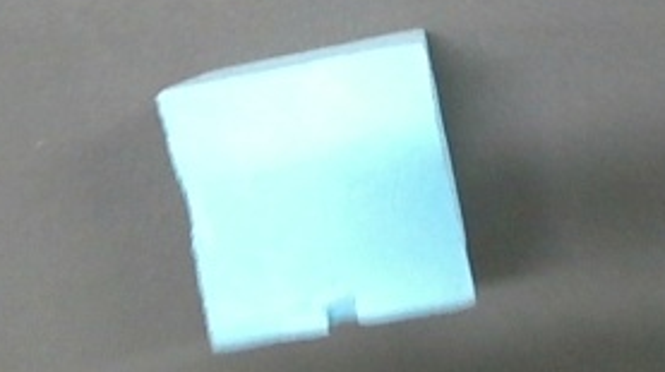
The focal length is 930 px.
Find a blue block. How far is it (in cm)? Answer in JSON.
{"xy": [310, 157], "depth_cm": 19.8}
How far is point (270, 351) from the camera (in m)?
0.266
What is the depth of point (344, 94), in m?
0.196
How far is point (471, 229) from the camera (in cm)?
26.0
